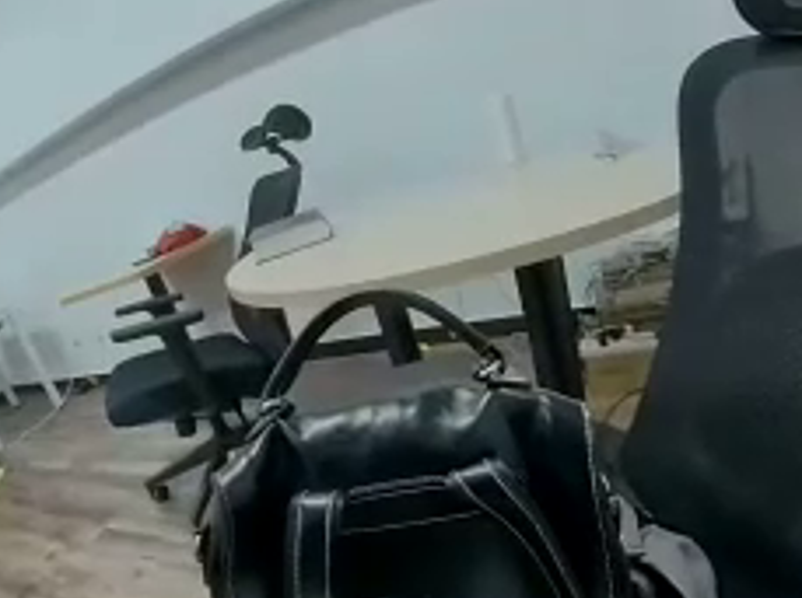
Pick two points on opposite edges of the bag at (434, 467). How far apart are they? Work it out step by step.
True size ≈ 19.4 cm
Edge pixels: (228, 457), (599, 476)
Size in pixels = √((599 − 228)² + (476 − 457)²) = 371 px
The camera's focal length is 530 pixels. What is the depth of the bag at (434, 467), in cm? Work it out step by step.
Depth = focal length × true size / size in pixels = 530 × 19.4 / 371 = 27.7 cm
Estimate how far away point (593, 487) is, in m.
0.252
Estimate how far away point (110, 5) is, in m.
1.846
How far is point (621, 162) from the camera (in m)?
0.846
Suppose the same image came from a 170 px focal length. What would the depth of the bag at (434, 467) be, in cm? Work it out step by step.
Depth = focal length × true size / size in pixels = 170 × 19.4 / 371 = 8.9 cm
